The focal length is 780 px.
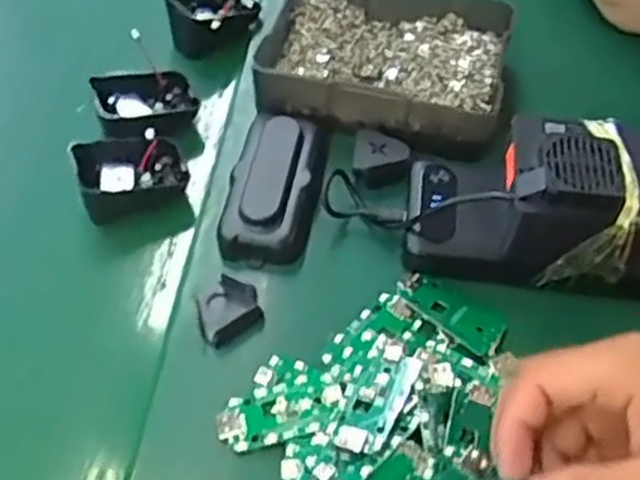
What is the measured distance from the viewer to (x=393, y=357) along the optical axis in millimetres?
407

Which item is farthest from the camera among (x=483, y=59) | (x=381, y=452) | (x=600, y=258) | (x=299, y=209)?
(x=483, y=59)

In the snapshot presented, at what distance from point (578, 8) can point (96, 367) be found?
50.5cm

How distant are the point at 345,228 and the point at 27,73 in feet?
1.679

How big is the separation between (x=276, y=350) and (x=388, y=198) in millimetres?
131

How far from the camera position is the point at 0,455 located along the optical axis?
2.190 ft

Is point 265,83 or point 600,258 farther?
point 265,83

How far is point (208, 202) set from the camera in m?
0.490

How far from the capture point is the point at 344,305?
0.450 metres

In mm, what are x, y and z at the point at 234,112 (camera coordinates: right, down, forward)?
(-58, -87, 535)

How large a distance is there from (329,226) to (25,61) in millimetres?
506

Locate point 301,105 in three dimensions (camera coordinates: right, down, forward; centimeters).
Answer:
(-1.2, -8.8, 50.7)

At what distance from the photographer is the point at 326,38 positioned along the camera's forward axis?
558 mm

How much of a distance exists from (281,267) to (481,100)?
176 mm

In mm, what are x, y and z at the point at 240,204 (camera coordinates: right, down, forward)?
(-47, -21, 453)

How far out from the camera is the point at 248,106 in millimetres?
525

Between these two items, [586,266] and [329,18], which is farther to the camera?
[329,18]

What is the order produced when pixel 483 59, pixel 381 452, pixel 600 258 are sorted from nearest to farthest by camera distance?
pixel 381 452, pixel 600 258, pixel 483 59

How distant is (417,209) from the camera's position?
46.5 cm

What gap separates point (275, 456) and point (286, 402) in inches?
1.12

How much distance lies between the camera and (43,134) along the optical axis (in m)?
0.827

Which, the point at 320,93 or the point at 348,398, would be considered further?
the point at 320,93

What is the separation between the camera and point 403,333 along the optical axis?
431 mm
